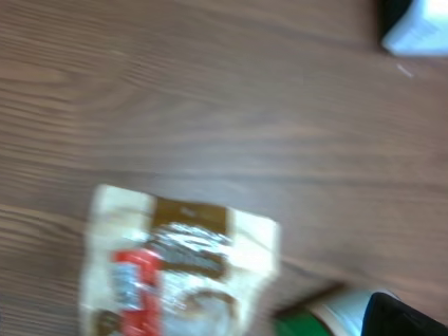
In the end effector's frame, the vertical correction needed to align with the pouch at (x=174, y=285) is 10.7 centimeters down.
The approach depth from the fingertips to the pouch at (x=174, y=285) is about 13.2 centimeters.
